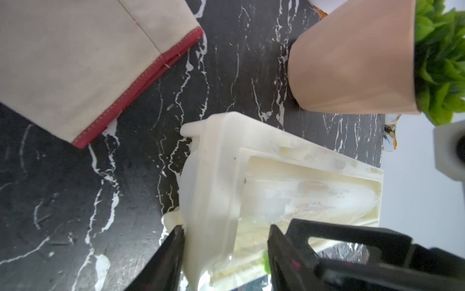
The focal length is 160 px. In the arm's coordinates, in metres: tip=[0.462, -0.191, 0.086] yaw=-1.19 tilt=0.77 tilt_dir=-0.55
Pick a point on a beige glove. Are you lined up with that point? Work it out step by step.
Beige glove: at (75, 63)
Where the gripper would land if lowered vertically: (227, 234)
Offset right in the image: about -0.069 m
Offset up in the image: about 0.097 m
Image right, in the arm's axes = (cos(yaw), sin(yaw)) = (cos(-1.19), sin(-1.19)) = (0.372, -0.928)
Image up, in the arm's axes = (-sin(yaw), cos(yaw)) = (0.928, 0.372)
Move = offset right * image right + offset up * image up = -0.069 * (0.372, -0.928) + 0.097 * (0.928, 0.372) = (0.064, 0.100) m
Target = tip + move = (0.462, -0.191) + (0.064, 0.100) = (0.526, -0.091) m
Distance to move = sqrt(0.064^2 + 0.100^2) = 0.119 m
Lined up (within 0.02 m)? 0.119 >= 0.02, so no
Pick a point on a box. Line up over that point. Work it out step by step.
Box: at (221, 164)
Where the gripper would land if lowered vertically: (227, 234)
Offset right in the image: about -0.011 m
Offset up in the image: about 0.041 m
Image right, in the arm's axes = (cos(yaw), sin(yaw)) = (cos(-1.19), sin(-1.19)) = (0.372, -0.928)
Image up, in the arm's axes = (-sin(yaw), cos(yaw)) = (0.928, 0.372)
Move = offset right * image right + offset up * image up = -0.011 * (0.372, -0.928) + 0.041 * (0.928, 0.372) = (0.034, 0.025) m
Target = tip + move = (0.462, -0.191) + (0.034, 0.025) = (0.496, -0.166) m
Distance to move = sqrt(0.034^2 + 0.025^2) = 0.042 m
Lined up before moving (within 0.02 m)? 0.042 >= 0.02, so no
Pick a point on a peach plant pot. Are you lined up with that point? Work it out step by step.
Peach plant pot: at (352, 58)
Where the gripper would land if lowered vertically: (227, 234)
Offset right in the image: about 0.137 m
Offset up in the image: about 0.123 m
Image right, in the arm's axes = (cos(yaw), sin(yaw)) = (cos(-1.19), sin(-1.19)) = (0.372, -0.928)
Image up, in the arm's axes = (-sin(yaw), cos(yaw)) = (0.928, 0.372)
Move = offset right * image right + offset up * image up = 0.137 * (0.372, -0.928) + 0.123 * (0.928, 0.372) = (0.165, -0.081) m
Target = tip + move = (0.462, -0.191) + (0.165, -0.081) = (0.627, -0.272) m
Distance to move = sqrt(0.165^2 + (-0.081)^2) = 0.184 m
Lined up (within 0.02 m)? 0.184 >= 0.02, so no
